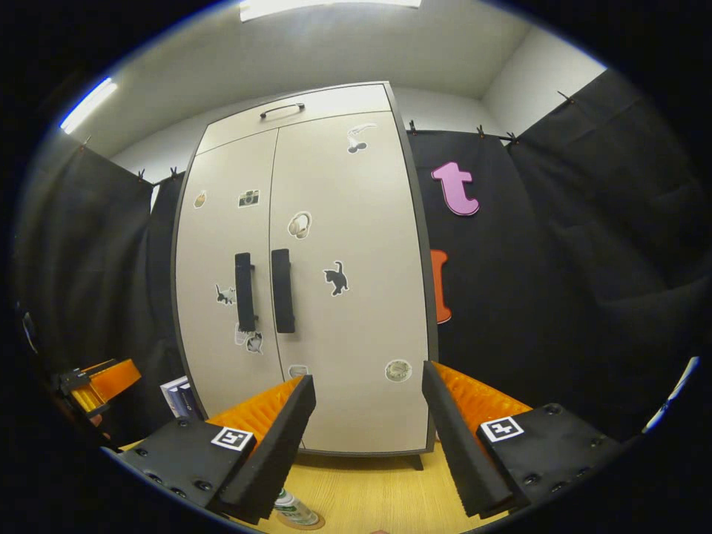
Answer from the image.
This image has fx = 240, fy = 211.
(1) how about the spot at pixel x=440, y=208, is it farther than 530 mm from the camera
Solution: Yep.
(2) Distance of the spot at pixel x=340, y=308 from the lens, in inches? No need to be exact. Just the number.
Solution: 15
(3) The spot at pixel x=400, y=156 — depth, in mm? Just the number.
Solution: 393
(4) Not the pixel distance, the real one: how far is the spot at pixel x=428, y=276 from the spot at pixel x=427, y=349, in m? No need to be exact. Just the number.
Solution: 0.14
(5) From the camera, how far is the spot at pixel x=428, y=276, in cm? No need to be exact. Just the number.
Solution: 37
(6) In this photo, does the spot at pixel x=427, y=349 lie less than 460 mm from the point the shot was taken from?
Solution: Yep.
